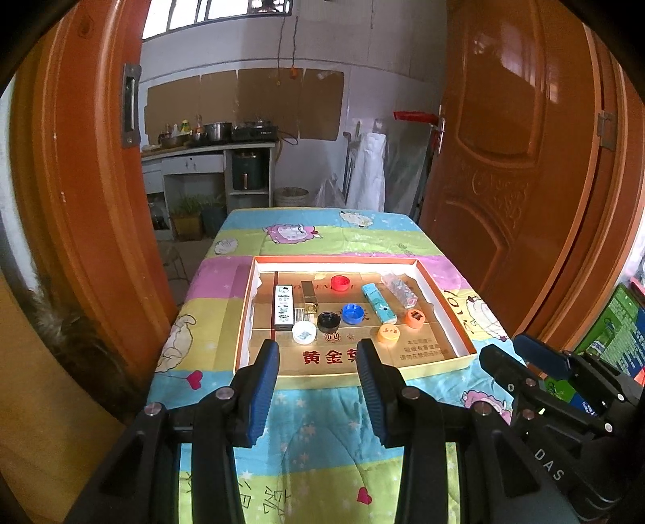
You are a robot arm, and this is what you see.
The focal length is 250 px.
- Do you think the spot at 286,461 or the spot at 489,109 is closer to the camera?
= spot at 286,461
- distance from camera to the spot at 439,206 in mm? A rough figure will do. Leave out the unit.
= 1013
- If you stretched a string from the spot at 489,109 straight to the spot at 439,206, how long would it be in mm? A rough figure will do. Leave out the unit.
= 531
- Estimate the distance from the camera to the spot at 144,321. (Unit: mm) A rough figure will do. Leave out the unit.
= 245
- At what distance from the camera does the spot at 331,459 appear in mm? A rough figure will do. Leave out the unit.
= 194
